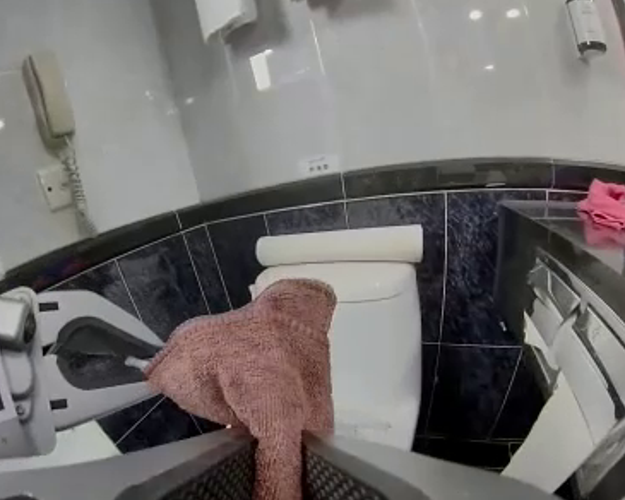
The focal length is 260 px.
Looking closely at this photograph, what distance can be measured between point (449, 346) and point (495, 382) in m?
0.20

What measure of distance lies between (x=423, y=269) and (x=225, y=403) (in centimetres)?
60.9

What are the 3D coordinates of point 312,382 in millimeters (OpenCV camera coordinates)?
(1, 59, 105)

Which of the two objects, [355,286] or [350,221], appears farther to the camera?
[350,221]

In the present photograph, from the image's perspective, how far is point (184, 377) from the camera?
3.82 inches

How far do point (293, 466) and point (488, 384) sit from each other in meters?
0.83

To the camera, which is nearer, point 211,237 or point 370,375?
point 370,375

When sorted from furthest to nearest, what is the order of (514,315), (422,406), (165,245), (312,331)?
(422,406) → (165,245) → (514,315) → (312,331)

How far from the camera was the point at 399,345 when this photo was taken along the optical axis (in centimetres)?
50.3

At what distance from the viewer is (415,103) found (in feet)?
1.70

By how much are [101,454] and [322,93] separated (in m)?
1.03

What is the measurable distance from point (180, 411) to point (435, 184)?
90.6 centimetres

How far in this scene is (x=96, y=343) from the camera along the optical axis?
0.15m

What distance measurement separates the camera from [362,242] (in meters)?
0.59

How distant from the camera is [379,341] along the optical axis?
1.637 ft

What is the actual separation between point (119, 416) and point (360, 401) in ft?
1.93

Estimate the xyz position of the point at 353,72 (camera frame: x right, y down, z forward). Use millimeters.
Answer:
(96, -393, 536)

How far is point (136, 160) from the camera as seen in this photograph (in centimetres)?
57.5

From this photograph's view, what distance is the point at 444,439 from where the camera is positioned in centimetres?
74.0

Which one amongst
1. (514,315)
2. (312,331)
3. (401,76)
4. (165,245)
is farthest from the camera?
(165,245)

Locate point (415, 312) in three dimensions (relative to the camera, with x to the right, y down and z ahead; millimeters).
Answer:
(224, 129, 534)

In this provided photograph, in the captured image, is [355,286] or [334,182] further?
[334,182]

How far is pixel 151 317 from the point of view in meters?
0.58
